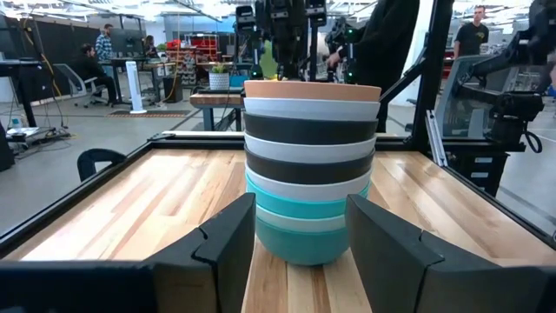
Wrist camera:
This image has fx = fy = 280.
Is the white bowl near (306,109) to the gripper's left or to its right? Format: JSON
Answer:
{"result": "right"}
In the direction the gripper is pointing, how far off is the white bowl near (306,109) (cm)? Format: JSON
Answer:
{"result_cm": 14.4}
